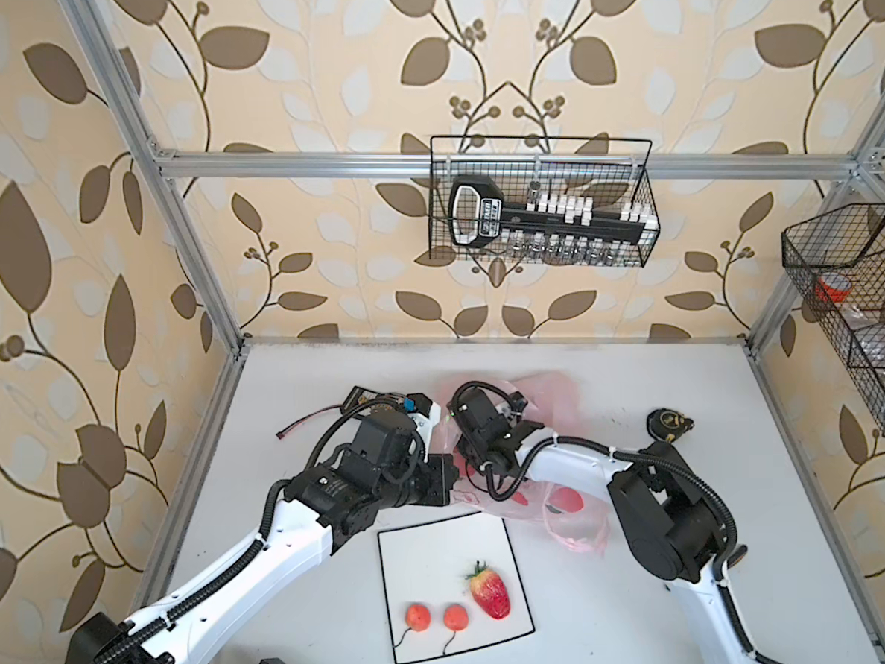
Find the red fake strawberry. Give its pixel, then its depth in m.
(491, 594), 0.828 m
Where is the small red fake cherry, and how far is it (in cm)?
(456, 616), 81.5 cm
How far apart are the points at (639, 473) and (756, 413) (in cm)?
63.2
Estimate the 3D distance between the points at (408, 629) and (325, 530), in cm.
36.7
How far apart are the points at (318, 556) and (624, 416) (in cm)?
73.7
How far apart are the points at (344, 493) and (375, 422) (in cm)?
8.3
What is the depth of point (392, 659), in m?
0.799
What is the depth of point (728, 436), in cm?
106.6
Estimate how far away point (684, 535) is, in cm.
59.2
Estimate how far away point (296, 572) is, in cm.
52.5
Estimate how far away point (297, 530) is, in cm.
52.4
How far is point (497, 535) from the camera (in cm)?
92.5
